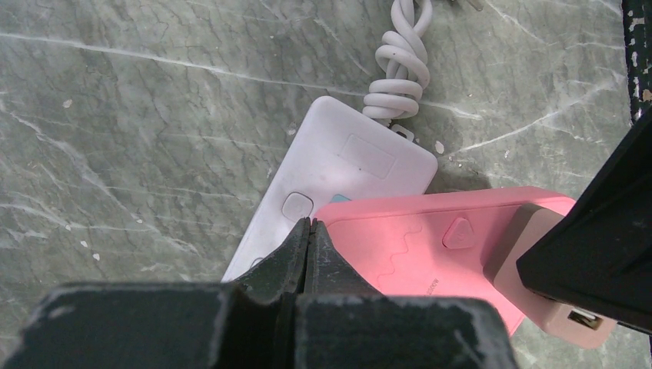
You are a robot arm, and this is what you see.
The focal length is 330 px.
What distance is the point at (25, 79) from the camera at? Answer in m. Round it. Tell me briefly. Somewhere near 0.19 m.
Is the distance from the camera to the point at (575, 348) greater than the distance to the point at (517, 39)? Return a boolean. True
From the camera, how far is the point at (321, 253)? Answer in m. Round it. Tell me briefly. Looks like 0.10 m.
